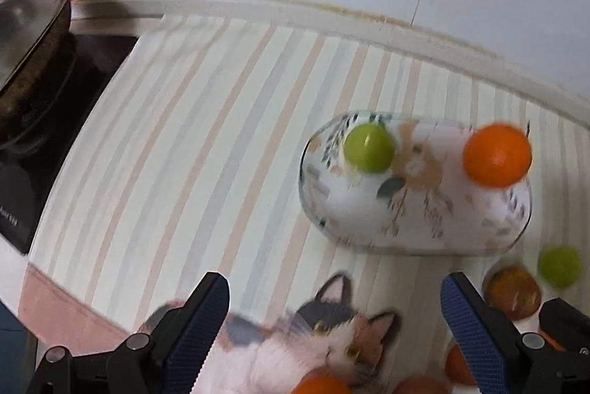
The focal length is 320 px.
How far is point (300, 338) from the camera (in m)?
0.295
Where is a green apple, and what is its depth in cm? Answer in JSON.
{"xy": [370, 146], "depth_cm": 31.1}
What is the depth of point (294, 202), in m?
0.347
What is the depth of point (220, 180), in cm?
35.1
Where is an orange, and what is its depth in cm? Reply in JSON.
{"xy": [497, 152], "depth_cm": 29.9}
